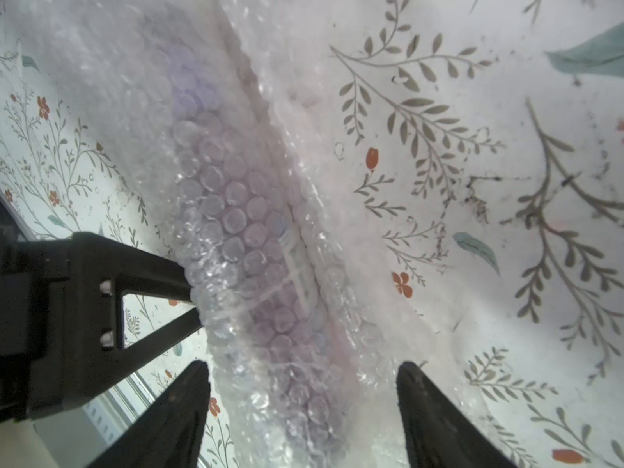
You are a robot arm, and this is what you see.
Q1. Quick check: fingertips to the bubble wrap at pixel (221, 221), along the approach axis, how far? Roughly is fine.
A1. Close to 47 mm.

Q2. What translation, sideways and vertical only, points the jaws at the bubble wrap? Roughly is fine.
A2. About 39 mm left and 37 mm up.

